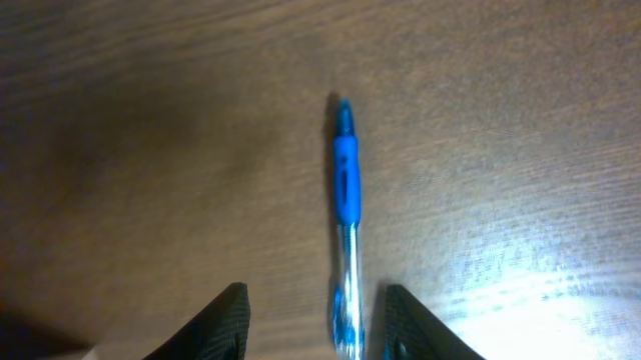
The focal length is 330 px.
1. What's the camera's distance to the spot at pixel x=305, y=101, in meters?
About 0.15m
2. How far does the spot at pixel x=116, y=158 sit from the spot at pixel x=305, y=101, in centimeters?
About 10cm
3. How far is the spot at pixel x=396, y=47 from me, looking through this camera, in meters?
About 0.15m
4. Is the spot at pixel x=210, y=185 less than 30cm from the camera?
Yes
